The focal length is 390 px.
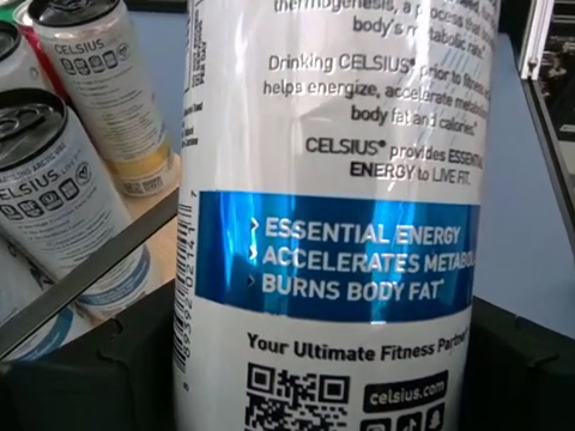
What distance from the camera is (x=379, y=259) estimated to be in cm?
6.2

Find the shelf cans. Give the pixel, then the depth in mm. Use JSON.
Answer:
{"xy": [12, 169], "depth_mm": 150}

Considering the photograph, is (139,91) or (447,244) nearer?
(447,244)

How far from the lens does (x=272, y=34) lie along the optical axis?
0.064 meters

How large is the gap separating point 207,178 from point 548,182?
1.454ft

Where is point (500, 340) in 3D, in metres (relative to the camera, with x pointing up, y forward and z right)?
(-0.021, 0.068, 0.036)

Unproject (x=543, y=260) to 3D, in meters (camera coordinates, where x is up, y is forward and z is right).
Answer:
(-0.040, 0.357, 0.228)

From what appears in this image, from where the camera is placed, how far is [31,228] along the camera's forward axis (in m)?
0.169

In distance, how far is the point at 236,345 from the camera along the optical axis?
65 mm

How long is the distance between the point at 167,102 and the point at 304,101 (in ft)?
1.559

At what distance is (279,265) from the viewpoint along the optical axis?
6.3 centimetres

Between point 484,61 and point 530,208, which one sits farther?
point 530,208

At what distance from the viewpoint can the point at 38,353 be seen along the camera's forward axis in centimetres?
21.0

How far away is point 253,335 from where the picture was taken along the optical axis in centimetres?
6.4

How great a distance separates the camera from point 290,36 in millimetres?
63

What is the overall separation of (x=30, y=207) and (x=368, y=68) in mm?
160

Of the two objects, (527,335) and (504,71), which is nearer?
(527,335)

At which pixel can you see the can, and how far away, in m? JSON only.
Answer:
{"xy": [334, 228], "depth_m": 0.062}

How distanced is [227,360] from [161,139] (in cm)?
26.4
